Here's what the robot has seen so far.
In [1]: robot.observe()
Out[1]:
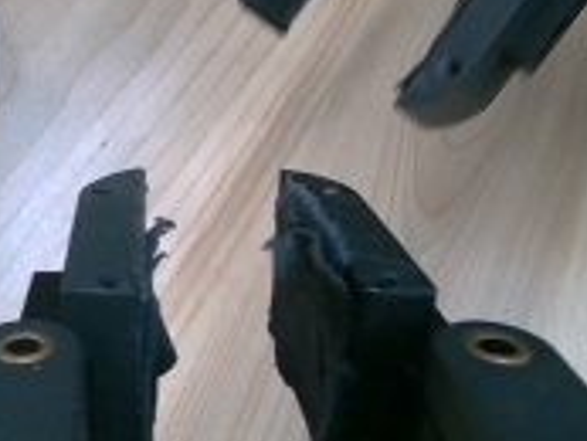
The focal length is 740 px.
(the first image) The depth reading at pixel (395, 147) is 9.7 inches.
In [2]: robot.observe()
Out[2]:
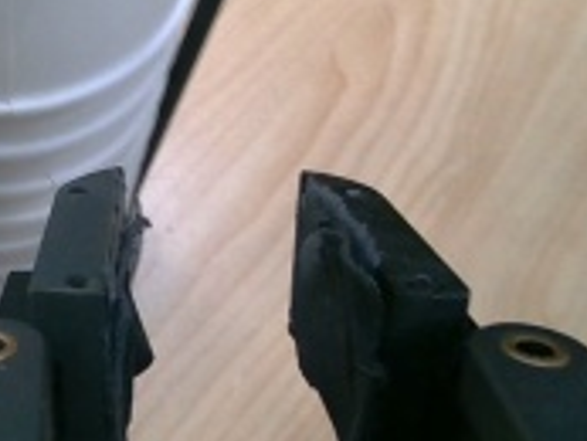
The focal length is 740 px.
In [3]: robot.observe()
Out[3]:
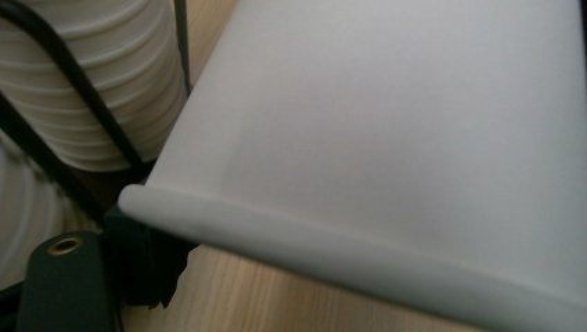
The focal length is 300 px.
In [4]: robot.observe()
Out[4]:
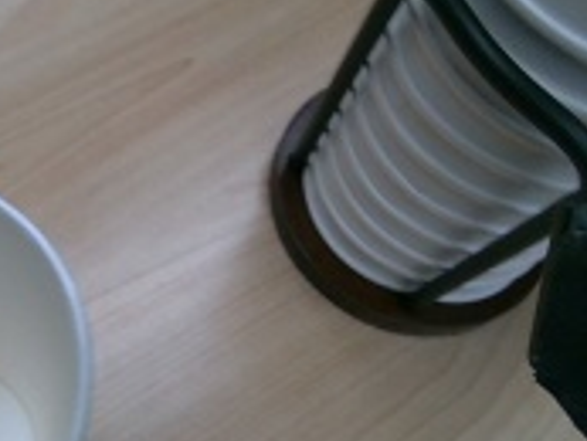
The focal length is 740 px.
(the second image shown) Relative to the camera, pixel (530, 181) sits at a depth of 13.3 inches.
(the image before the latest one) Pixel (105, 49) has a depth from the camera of 4.5 inches.
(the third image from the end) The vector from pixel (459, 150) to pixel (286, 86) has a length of 3.1 inches.
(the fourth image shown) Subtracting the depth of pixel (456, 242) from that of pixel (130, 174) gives 1.8 inches.
